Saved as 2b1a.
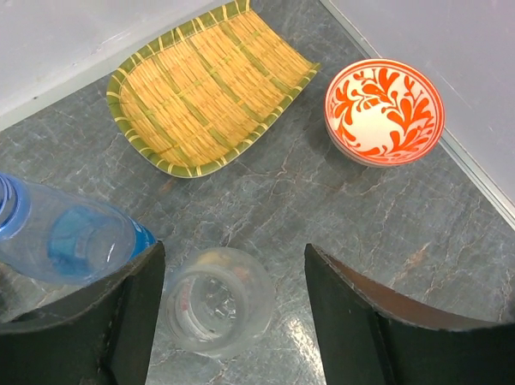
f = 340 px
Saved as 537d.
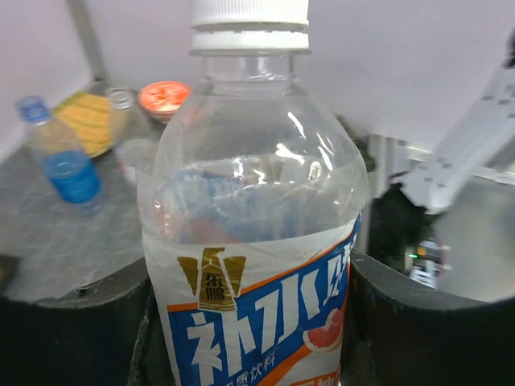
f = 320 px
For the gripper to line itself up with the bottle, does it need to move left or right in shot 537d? left
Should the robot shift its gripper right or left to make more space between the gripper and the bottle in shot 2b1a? right
